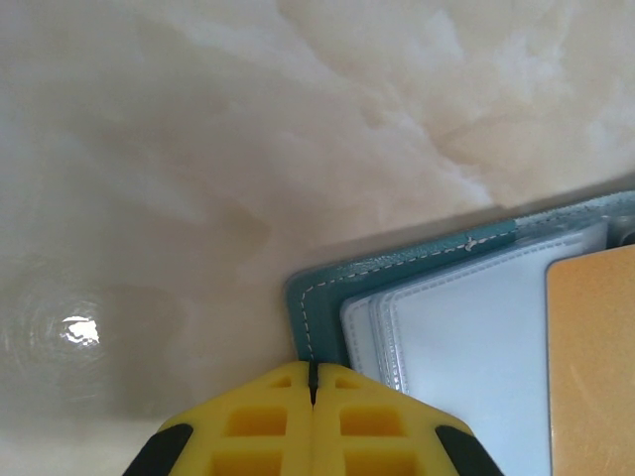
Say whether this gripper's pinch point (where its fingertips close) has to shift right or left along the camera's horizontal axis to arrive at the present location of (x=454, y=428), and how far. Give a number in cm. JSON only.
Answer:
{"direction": "right", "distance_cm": 2.2}

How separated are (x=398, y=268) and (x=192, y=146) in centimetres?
5.1

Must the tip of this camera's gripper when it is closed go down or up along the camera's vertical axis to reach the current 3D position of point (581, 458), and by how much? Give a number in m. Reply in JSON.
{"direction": "down", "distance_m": 0.030}

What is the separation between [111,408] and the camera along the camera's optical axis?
0.283 ft

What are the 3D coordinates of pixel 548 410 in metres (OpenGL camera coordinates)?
(0.067, -0.048, -0.110)

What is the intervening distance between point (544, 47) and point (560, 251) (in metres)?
0.05

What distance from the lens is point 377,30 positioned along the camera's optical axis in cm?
7.8

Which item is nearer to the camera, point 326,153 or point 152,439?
point 152,439

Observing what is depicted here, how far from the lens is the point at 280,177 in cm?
8.1

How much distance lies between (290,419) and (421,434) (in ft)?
0.07

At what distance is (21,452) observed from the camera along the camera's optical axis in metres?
0.08

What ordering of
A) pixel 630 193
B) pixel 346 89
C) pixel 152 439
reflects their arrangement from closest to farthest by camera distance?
pixel 152 439 → pixel 346 89 → pixel 630 193

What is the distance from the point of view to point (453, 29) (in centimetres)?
8.1

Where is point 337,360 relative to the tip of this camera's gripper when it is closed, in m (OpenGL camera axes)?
(0.005, 0.007, 0.003)

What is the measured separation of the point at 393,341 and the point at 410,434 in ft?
0.10

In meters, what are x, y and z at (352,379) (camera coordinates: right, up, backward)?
(0.009, -0.028, -0.080)

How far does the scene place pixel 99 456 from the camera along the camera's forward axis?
0.291 feet

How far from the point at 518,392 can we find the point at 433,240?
0.05m

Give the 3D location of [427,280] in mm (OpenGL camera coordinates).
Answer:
(27, -9, -90)

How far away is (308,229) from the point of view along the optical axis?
0.280 feet

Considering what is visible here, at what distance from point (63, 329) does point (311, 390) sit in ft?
0.17

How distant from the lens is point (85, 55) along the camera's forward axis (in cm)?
6.7

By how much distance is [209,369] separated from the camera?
0.293ft

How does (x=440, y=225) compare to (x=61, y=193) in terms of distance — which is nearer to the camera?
(x=61, y=193)

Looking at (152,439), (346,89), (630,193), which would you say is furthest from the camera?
(630,193)

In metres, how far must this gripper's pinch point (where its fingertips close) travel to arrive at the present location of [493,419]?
0.05

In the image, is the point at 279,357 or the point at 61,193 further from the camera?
the point at 279,357
